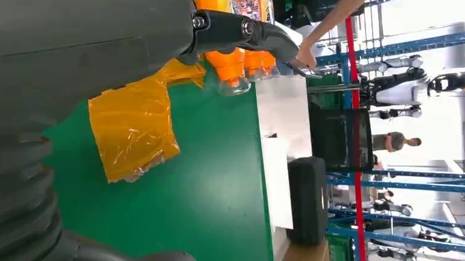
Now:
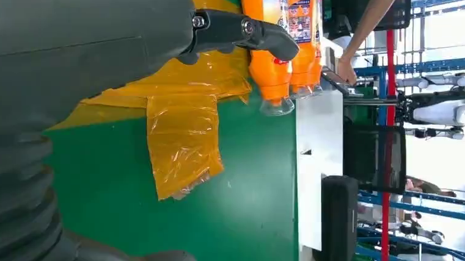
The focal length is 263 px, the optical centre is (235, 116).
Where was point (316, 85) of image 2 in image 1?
[272, 67]
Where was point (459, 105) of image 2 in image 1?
[415, 85]
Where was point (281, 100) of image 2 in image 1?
[238, 80]
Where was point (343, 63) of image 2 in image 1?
[303, 49]
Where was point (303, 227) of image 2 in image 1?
[273, 208]
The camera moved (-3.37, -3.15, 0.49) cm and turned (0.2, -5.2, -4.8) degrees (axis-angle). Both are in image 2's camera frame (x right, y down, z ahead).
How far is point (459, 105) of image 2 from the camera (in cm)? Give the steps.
Same point in image 1: (415, 85)
Lens distortion: small
Without the rotation = (415, 85) rotated by (-0.2, 5.2, 4.8) degrees = (455, 101)
Parallax in x = 455 - 459 = -4 px, too small to triangulate
Depth by eye ~ 189.9 cm
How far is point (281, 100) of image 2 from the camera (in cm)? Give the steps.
Same point in image 1: (238, 80)
Lens distortion: small
Without the rotation = (238, 80) rotated by (-0.2, 5.2, 4.8) degrees = (265, 82)
Parallax in y = 82 - 100 = -18 px
Pixels from centre = 82 - 116 = -34 px
Depth = (focal length * move down - pixels from centre * move ahead) / parallax = (263 * (-3.15) - (-34) * 0.49) / (-18) = (-828.45 - (-16.66)) / (-18) = -811.79 / (-18) = 45.1 cm
